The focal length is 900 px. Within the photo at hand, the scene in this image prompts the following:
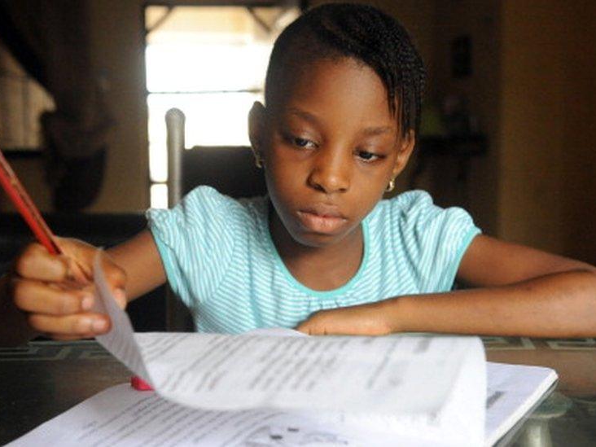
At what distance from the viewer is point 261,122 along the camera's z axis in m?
0.96

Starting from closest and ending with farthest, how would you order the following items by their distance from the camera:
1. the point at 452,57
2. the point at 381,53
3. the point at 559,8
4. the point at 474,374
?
the point at 474,374 → the point at 381,53 → the point at 559,8 → the point at 452,57

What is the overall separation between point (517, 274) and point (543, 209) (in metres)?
3.98

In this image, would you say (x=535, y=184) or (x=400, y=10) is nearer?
(x=535, y=184)

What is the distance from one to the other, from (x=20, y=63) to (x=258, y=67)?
1.54 meters

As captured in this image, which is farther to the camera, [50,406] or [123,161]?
[123,161]

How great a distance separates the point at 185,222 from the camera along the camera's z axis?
108 cm

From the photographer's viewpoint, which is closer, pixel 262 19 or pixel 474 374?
pixel 474 374

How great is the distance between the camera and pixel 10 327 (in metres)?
0.84

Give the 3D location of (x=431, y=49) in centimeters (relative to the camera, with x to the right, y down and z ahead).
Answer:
(91, -119, 619)

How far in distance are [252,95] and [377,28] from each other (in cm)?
511

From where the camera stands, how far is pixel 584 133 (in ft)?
15.6

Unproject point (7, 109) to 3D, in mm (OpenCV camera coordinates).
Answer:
(-1889, -742, 5920)

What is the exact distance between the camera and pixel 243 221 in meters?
1.11

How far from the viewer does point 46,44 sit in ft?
19.4

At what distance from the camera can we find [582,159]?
4.78m

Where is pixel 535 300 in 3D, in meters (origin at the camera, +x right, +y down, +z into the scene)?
(0.23, 0.08, 0.89)

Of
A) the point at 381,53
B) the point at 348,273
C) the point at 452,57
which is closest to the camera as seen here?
the point at 381,53

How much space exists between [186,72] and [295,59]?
17.2ft

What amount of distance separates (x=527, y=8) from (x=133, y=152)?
2.78m

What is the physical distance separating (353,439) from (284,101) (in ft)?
1.42

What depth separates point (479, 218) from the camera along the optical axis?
5.23 metres

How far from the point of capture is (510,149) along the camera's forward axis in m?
4.79
